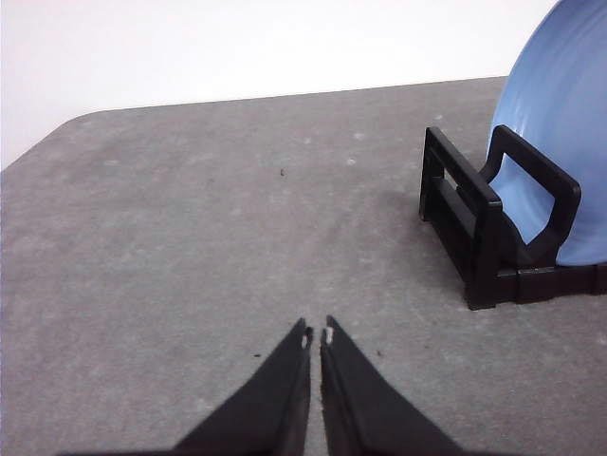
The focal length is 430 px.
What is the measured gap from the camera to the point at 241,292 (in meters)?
0.311

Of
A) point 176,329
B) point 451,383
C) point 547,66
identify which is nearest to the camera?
point 451,383

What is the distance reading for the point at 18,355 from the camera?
0.907ft

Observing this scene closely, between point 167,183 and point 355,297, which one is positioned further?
point 167,183

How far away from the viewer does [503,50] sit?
67.2 cm

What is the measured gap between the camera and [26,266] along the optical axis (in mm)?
358

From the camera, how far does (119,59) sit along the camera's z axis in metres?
0.663

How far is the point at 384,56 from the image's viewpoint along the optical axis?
0.672 meters

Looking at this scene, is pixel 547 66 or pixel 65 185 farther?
pixel 65 185

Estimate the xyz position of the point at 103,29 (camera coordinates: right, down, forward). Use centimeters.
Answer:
(-31.4, -29.2, 64.2)

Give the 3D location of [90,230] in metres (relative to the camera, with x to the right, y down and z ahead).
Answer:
(-0.207, 0.003, 0.398)

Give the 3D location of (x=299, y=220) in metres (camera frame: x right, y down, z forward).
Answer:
(-0.015, -0.006, 0.383)

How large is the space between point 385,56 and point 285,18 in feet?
0.535

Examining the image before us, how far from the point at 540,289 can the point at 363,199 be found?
17.5 centimetres

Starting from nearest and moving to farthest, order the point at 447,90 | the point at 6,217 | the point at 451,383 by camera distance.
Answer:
the point at 451,383
the point at 6,217
the point at 447,90

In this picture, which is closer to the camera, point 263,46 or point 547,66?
point 547,66

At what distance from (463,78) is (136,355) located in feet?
2.075

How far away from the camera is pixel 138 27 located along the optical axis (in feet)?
2.103

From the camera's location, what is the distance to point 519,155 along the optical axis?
302 mm

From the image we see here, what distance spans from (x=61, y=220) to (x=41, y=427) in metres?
0.237

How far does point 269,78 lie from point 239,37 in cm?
7.3

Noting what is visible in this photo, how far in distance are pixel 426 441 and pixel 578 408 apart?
0.637 ft

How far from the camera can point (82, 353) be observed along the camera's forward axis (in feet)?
0.897
